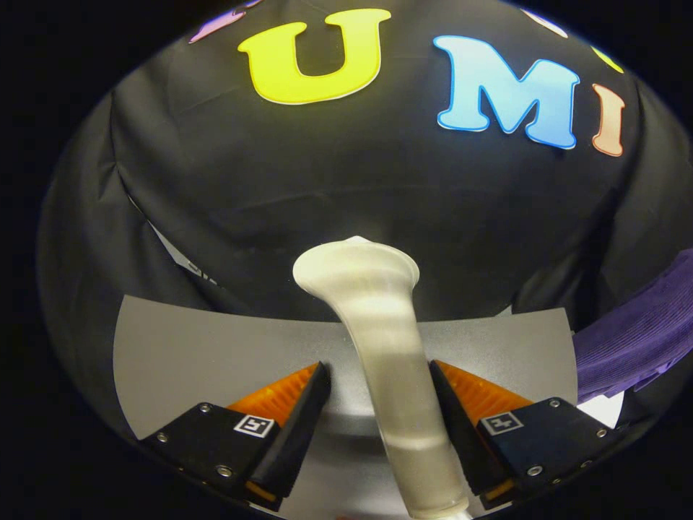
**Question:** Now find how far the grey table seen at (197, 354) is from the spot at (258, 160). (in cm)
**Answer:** 48.3

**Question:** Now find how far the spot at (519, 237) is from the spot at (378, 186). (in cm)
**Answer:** 49.9

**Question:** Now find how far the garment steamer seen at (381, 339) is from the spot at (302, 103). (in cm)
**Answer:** 49.8

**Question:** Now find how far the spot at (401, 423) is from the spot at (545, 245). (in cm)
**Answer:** 89.7

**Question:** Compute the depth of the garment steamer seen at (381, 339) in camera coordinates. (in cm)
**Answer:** 12.7

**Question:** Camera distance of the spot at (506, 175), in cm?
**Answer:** 46.5

